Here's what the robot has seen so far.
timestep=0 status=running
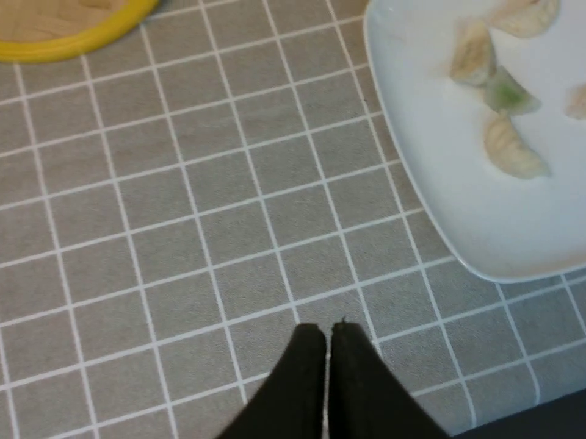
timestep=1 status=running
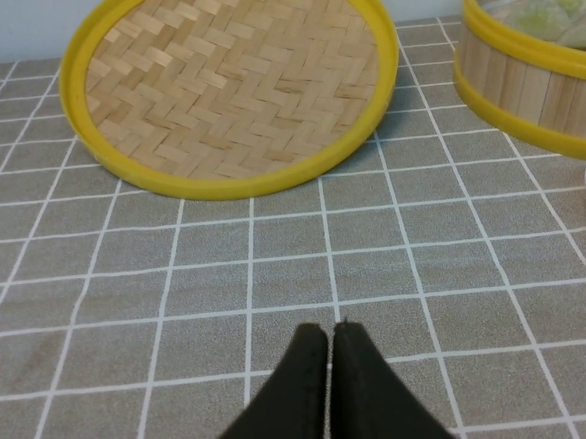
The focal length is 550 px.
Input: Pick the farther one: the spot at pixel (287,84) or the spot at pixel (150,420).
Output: the spot at pixel (287,84)
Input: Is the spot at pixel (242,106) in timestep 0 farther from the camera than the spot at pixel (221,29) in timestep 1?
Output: no
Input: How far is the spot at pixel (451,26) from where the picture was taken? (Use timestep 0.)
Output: 42.4 centimeters
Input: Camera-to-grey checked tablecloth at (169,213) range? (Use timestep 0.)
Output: 39.4 centimeters
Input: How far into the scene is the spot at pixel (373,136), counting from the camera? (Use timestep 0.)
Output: 41.2 centimeters
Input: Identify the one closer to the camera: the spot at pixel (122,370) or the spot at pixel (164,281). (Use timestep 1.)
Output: the spot at pixel (122,370)
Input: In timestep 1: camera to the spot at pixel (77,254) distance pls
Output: 35.2 centimeters
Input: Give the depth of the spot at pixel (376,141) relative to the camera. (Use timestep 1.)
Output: 42.2 centimeters
